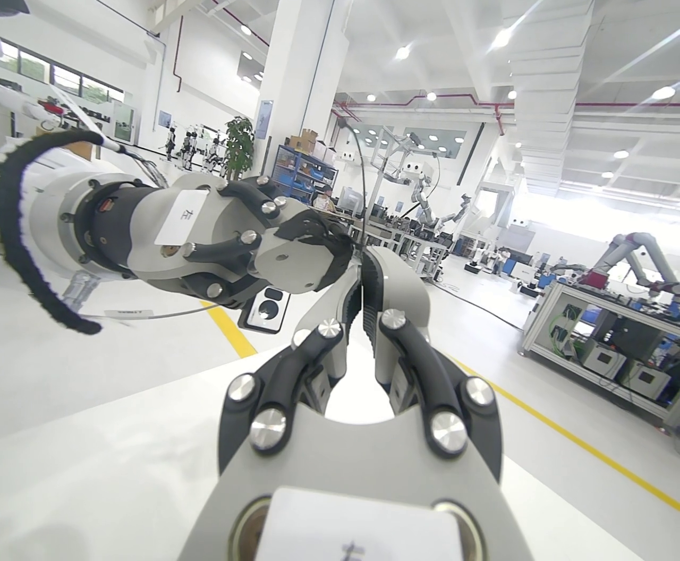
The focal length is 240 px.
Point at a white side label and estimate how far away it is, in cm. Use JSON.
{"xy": [176, 230], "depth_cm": 13.4}
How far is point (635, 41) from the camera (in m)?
3.10
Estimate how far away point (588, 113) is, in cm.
428.0
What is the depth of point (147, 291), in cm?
161.7
